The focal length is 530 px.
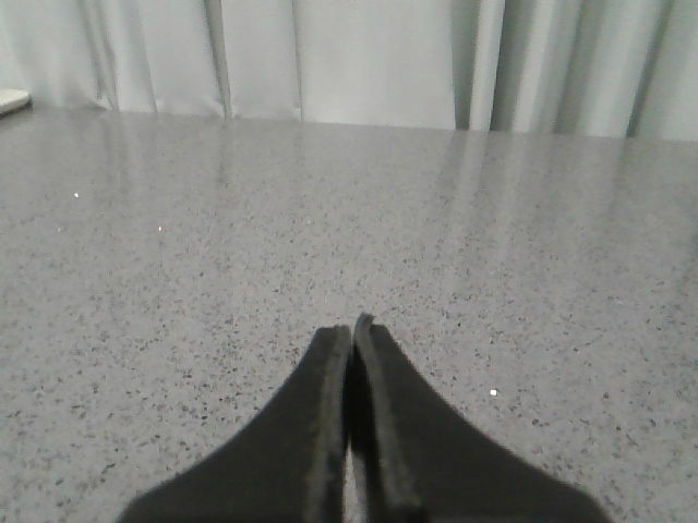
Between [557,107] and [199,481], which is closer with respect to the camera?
[199,481]

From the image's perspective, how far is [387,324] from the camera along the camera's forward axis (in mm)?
280

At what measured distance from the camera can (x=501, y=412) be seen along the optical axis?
0.23 metres

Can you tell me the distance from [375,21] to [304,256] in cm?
38.9

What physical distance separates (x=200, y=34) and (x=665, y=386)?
0.58 m

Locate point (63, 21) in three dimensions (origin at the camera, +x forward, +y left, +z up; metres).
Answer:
(0.633, 0.336, 0.254)

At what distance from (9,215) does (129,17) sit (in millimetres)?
346

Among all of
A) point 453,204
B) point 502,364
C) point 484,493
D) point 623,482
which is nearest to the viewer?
point 484,493

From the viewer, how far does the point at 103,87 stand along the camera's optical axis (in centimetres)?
67.2

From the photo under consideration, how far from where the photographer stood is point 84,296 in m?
0.29

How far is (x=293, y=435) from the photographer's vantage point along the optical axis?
74mm

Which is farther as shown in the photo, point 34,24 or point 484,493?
point 34,24

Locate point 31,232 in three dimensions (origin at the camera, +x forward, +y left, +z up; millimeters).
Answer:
(357, 211, 3)

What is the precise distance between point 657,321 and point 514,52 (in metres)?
0.46

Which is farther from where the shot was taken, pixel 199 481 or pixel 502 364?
pixel 502 364

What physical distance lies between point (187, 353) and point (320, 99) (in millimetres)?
479

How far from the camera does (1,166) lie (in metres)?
0.47

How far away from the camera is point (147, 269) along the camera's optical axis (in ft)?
1.05

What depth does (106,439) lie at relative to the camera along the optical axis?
7.99 inches

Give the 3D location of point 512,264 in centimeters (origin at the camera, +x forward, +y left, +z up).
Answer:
(35.0, -10.6, -1.8)

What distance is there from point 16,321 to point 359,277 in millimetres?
181

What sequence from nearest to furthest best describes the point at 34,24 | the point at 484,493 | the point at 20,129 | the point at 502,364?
1. the point at 484,493
2. the point at 502,364
3. the point at 20,129
4. the point at 34,24

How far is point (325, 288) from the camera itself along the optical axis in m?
0.31
